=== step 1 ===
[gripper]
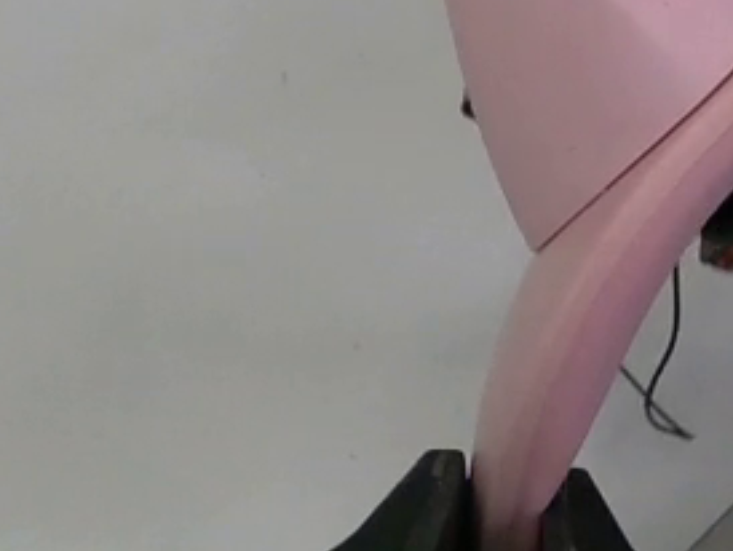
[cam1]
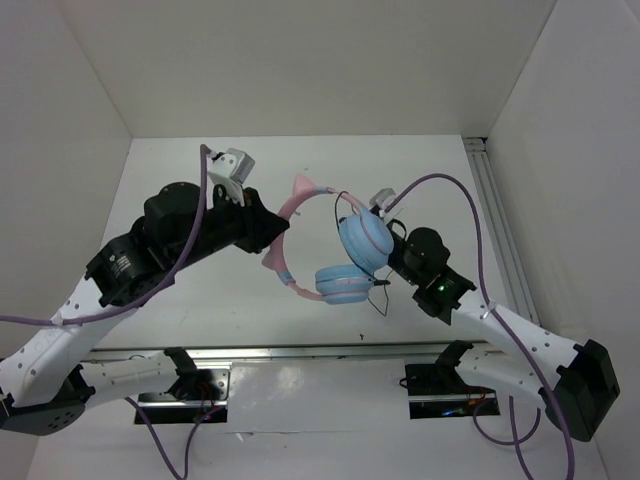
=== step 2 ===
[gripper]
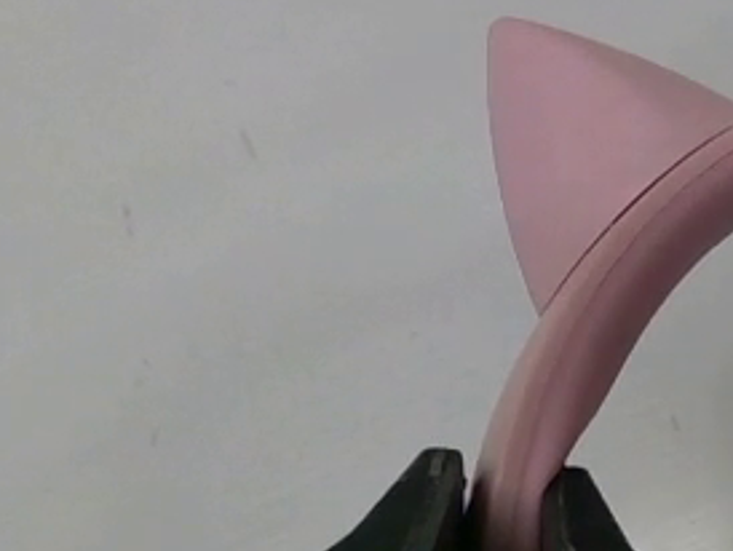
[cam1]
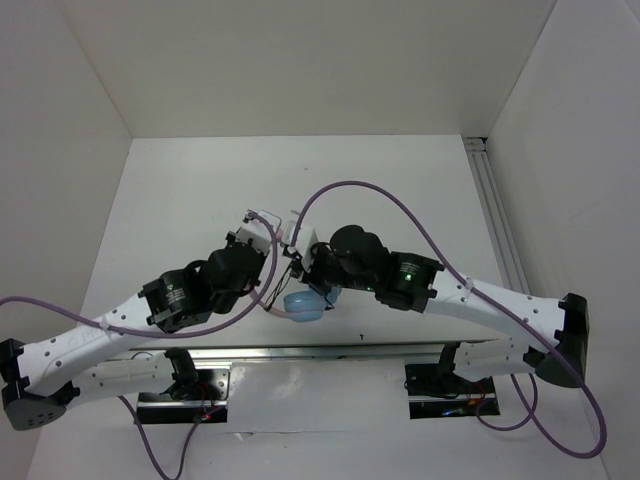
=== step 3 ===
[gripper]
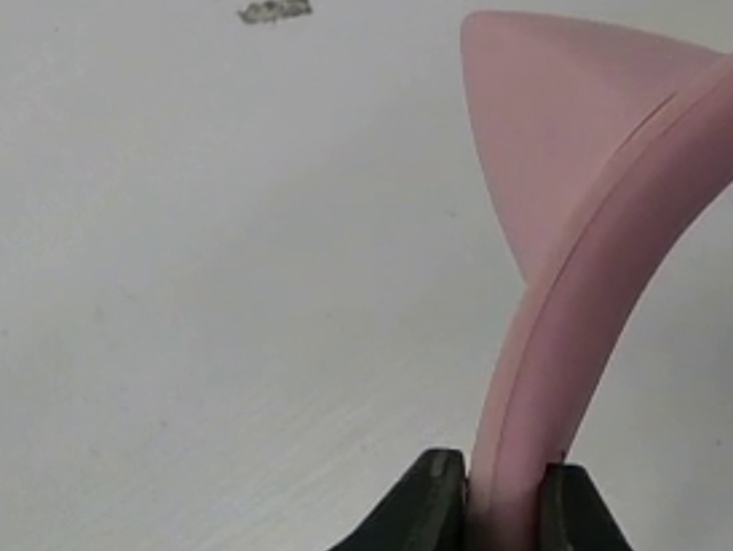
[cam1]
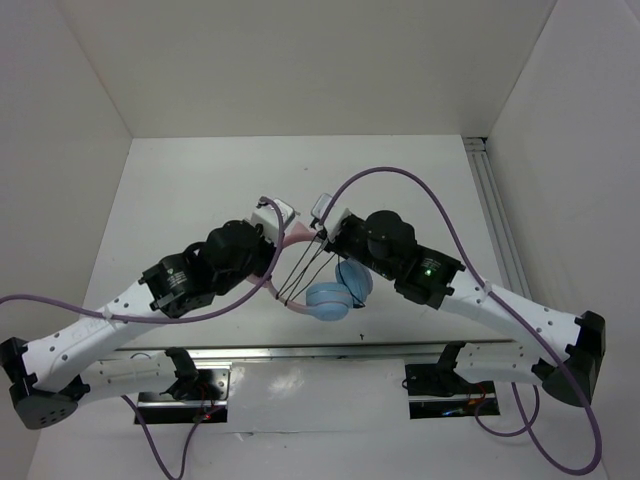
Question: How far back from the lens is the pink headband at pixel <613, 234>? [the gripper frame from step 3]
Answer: 13.9cm.

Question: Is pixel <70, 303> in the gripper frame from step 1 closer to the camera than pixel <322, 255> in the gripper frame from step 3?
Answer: No.

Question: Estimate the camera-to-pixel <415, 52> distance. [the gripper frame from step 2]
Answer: 46.4cm.

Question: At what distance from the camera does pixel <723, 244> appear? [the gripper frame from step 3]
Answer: 39.2cm.

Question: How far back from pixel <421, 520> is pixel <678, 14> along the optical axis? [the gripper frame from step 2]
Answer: 30.3cm.

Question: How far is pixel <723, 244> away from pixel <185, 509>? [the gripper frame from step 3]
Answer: 23.2cm.

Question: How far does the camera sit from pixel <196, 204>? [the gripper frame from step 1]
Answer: 57.0cm.

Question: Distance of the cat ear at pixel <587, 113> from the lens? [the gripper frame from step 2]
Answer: 16.6cm.

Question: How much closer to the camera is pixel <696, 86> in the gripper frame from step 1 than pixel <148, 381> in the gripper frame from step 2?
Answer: 34.9cm.

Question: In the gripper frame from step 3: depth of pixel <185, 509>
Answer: 41.9cm.

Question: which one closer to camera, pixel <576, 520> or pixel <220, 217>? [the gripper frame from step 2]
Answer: Pixel <576, 520>.

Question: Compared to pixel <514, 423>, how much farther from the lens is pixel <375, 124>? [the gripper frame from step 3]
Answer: 30.9cm.

